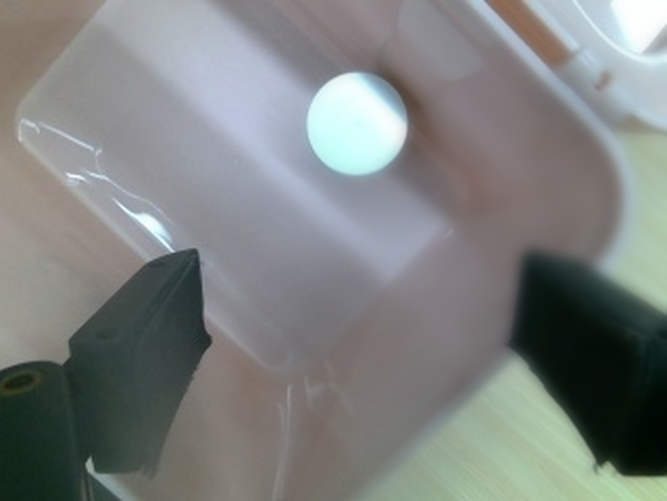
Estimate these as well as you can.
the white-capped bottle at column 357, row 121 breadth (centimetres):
4.0
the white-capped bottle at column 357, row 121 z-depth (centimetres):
18.0
